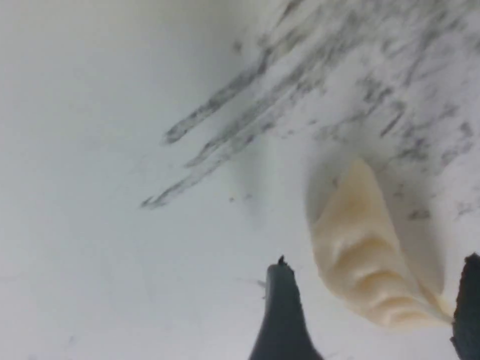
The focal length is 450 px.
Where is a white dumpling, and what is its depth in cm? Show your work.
Location: (367, 275)
Endpoints: (325, 284), (399, 243)
Size in pixels = √((399 − 325)² + (284 − 243)²) = 85 px
Real size ≈ 2.6 cm
Depth = focal length × real size / size in pixels = 450 × 2.6 / 85 = 13.8 cm
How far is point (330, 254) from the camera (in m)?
0.141
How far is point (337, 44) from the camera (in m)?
0.132
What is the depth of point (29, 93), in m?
0.139
